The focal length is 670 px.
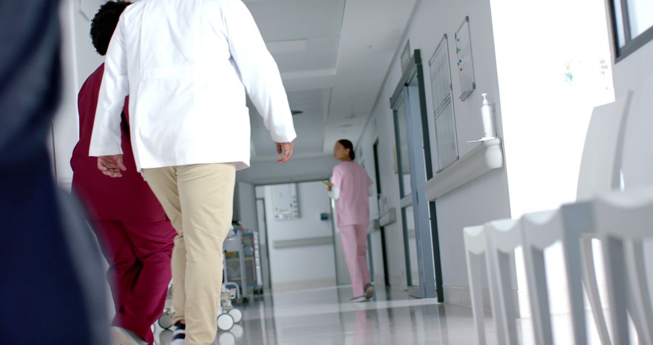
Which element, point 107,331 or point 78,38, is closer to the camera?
point 107,331

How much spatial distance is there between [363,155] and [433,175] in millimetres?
6789

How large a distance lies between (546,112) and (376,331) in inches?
58.9

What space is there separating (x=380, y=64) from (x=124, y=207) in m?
5.57

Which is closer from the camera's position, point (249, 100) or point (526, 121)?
point (526, 121)

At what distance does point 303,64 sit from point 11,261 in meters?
7.20

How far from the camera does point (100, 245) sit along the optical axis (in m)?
2.70

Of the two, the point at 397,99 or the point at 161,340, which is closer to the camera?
the point at 161,340

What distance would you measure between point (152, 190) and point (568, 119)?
2337 mm

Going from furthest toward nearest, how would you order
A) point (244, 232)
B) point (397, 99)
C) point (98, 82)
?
1. point (244, 232)
2. point (397, 99)
3. point (98, 82)

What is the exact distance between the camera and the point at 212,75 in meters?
2.13

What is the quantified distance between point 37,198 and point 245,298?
8200 mm

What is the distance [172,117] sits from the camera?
209 cm

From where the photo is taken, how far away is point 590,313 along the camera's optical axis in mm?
3314

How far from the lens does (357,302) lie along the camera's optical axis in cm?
654

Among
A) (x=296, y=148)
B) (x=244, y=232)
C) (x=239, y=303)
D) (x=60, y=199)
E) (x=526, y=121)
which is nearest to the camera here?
(x=60, y=199)

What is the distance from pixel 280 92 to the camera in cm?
225

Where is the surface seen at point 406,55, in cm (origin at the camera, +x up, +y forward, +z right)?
(114, 653, 78)

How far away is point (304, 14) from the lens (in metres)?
5.91

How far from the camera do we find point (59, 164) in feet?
9.83

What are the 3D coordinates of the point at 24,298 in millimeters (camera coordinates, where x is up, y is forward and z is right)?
(-85, 449, -203)

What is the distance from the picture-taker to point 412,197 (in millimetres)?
6469

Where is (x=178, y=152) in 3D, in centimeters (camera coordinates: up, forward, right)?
(6, 204, -45)
